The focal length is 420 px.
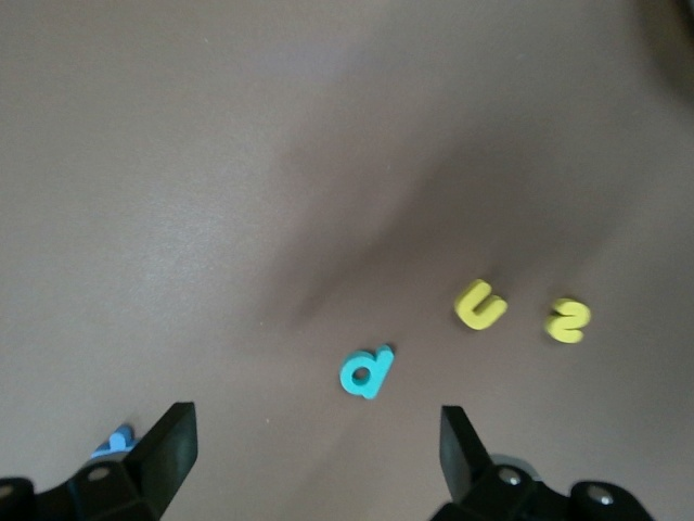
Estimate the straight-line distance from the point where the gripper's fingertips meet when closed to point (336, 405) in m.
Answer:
0.09

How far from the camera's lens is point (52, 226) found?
220 mm

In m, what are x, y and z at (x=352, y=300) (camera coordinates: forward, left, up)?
(0.237, -0.002, -0.021)

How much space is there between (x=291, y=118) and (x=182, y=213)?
0.08 m

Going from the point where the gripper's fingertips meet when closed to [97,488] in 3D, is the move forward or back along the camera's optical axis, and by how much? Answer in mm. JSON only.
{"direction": "back", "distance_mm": 63}

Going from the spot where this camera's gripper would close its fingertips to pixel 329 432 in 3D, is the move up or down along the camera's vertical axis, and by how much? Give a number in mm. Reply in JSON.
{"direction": "down", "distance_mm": 43}

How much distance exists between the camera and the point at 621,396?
26.0cm

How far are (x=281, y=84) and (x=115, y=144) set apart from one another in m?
0.09

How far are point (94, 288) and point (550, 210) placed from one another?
0.26m

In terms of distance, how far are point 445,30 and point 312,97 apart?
75 mm

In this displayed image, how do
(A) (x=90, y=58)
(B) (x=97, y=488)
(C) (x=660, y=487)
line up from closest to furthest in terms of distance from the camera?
1. (B) (x=97, y=488)
2. (A) (x=90, y=58)
3. (C) (x=660, y=487)

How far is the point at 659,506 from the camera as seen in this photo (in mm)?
279

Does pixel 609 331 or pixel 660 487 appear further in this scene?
pixel 660 487

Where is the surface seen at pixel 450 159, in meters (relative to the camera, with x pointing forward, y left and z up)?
(0.224, -0.054, 0.055)

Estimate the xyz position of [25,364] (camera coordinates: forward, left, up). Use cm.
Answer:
(23.4, 18.3, -5.7)

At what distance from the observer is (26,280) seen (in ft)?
0.74

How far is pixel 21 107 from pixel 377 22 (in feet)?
0.60

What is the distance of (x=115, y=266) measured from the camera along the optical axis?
22.6 cm

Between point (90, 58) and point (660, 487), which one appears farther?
point (660, 487)

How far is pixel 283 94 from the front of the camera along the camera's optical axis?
0.696 feet

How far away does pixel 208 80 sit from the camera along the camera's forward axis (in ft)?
0.69

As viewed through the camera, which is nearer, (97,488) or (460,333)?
(97,488)

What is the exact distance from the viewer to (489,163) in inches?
8.88

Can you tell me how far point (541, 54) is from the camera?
0.21 m

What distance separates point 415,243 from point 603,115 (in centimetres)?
12.1

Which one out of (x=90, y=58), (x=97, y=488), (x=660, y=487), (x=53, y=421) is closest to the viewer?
(x=97, y=488)

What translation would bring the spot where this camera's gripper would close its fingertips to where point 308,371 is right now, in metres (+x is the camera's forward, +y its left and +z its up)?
(0.081, 0.013, -0.004)
